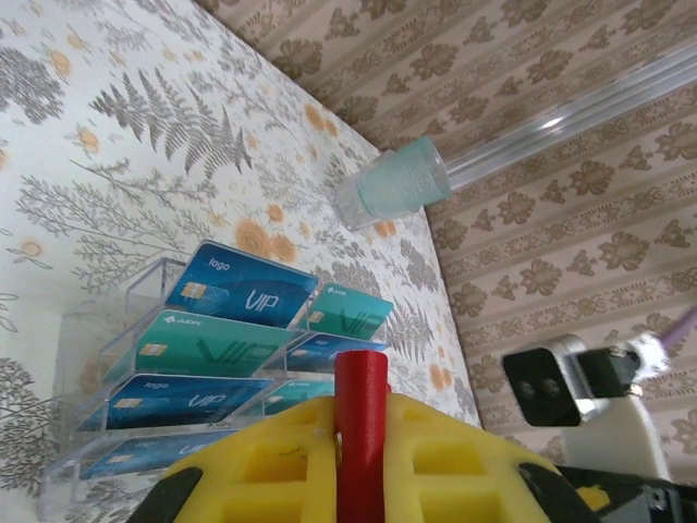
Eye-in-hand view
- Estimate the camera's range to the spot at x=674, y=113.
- Roughly 685 millimeters from the viewpoint.
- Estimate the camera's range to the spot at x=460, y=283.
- Roughly 836 millimeters from the viewpoint.
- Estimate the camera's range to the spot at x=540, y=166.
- Roughly 792 millimeters from the viewpoint.
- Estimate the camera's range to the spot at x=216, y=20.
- Roughly 469 millimeters from the viewpoint.
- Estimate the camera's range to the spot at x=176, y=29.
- Roughly 407 millimeters from the viewpoint.
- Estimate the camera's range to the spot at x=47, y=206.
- Roughly 252 millimeters from the viewpoint.
